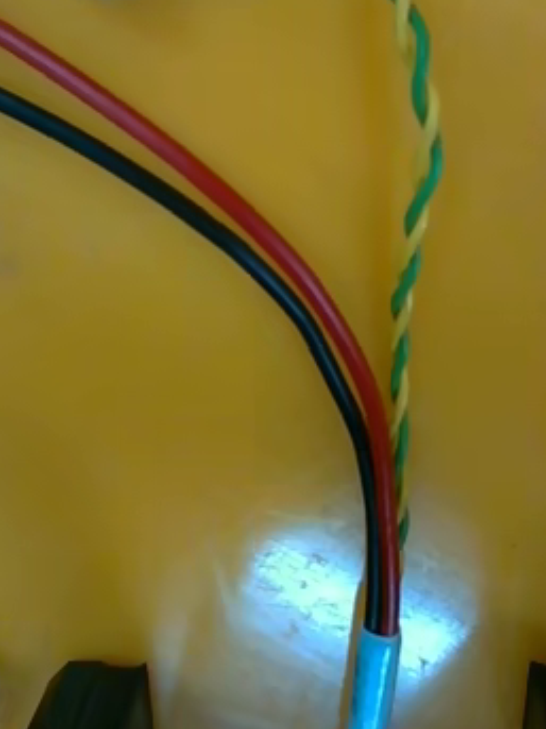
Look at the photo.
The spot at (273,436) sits 8.7cm from the camera.
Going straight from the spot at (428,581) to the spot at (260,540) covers 2.0cm.
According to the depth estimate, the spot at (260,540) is 9.4cm from the camera.
